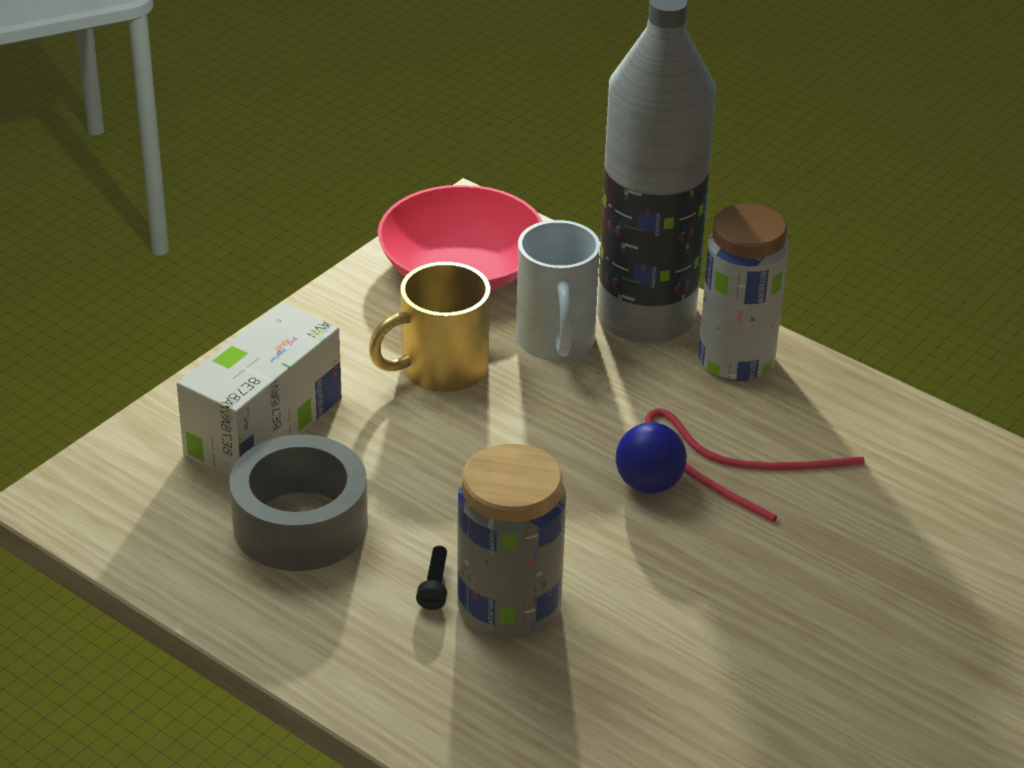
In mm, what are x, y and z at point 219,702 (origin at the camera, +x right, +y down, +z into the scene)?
(-372, 405, 2887)

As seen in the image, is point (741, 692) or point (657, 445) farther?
point (657, 445)

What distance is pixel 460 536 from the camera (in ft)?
5.424

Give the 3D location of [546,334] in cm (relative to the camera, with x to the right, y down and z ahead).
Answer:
(2.9, -4.2, 193.4)

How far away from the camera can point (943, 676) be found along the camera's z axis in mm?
1669

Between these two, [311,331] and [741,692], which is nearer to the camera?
[741,692]

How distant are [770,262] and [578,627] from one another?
358 mm

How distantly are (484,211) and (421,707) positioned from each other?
0.594 metres

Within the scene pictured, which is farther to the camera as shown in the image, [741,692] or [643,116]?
[643,116]

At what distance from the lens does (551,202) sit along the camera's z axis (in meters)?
3.771

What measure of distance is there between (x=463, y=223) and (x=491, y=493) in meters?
0.518

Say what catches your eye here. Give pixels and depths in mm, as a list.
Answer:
- jar (743, 292): 1866 mm
- ball (651, 458): 1782 mm

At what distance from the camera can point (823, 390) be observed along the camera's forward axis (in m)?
1.925

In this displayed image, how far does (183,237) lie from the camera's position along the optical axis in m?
3.673

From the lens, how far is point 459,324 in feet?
6.141

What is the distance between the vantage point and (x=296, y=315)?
1.868 m

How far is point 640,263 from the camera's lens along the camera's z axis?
6.299 feet

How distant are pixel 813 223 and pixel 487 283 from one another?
75.56 inches
